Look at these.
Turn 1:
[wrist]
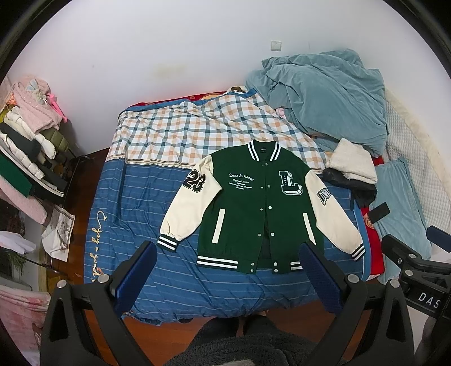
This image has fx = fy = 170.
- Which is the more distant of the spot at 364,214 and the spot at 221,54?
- the spot at 221,54
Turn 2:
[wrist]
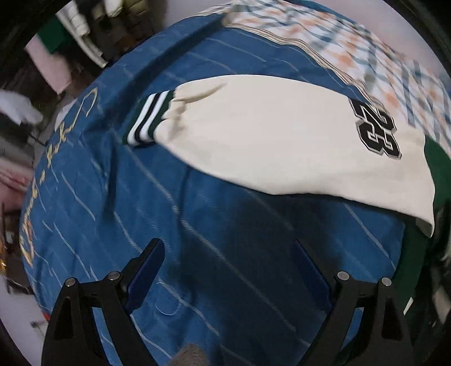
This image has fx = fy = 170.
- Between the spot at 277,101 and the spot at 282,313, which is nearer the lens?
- the spot at 282,313
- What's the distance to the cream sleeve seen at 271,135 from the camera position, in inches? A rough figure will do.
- 7 inches
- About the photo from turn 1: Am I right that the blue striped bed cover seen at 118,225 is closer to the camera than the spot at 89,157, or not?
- yes
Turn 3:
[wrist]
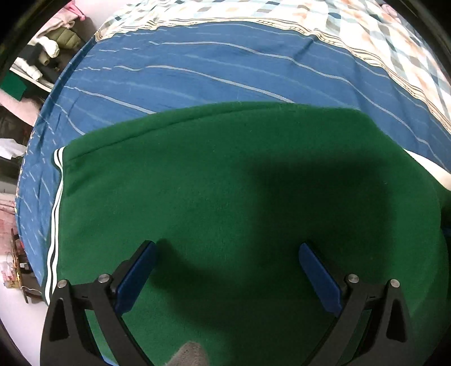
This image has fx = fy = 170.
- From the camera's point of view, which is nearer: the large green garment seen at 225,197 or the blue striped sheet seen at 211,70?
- the large green garment
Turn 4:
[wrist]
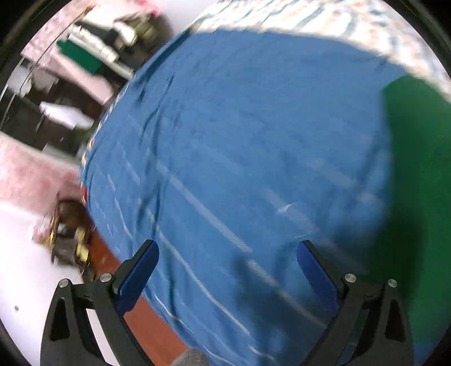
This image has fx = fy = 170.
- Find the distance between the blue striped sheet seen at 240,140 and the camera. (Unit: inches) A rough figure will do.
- 9 inches
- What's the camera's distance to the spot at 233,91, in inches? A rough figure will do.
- 10 inches
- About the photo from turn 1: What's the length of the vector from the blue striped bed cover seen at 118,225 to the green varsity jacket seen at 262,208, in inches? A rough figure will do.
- 27 inches
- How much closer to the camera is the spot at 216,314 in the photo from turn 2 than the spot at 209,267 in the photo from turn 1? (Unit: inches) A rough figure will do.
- 20 inches
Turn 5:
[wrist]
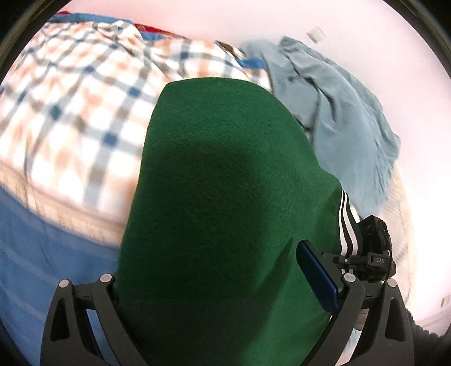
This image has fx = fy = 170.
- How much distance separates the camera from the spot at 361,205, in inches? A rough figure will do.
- 24 inches
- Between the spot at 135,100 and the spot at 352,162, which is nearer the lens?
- the spot at 135,100
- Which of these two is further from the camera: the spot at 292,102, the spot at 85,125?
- the spot at 292,102
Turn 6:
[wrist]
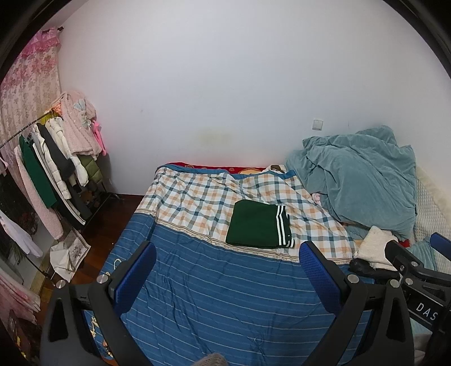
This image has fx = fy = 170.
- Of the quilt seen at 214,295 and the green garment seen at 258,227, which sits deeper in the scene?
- the green garment
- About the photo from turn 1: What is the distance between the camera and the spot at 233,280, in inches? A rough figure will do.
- 24 inches
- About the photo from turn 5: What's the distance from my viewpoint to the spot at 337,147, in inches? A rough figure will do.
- 20 inches
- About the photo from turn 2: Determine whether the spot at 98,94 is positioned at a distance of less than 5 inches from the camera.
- no
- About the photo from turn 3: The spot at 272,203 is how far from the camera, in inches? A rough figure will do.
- 4 inches
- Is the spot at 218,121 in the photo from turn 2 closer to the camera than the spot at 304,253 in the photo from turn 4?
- no
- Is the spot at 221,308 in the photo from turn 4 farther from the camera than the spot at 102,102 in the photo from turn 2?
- no
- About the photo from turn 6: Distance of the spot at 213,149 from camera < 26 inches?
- no
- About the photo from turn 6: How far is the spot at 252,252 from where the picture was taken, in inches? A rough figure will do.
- 32 inches
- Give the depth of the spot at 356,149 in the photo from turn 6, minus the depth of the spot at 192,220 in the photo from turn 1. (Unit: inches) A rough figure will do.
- 6 inches
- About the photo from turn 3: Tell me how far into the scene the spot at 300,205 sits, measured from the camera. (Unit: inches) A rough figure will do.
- 4 inches
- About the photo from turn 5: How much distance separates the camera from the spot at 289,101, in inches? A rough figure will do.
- 21 inches
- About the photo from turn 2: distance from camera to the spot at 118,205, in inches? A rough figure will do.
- 6 inches
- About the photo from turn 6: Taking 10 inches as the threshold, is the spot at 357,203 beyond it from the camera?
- yes
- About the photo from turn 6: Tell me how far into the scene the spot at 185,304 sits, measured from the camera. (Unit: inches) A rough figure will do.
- 24 inches
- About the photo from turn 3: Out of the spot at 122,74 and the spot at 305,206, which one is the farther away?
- the spot at 122,74
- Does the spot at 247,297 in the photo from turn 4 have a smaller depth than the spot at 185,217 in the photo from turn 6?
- yes
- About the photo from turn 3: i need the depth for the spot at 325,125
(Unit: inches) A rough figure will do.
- 4 inches
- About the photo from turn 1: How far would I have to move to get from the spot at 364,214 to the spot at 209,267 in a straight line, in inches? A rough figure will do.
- 32 inches
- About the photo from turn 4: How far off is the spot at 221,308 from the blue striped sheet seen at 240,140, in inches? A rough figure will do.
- 8 inches
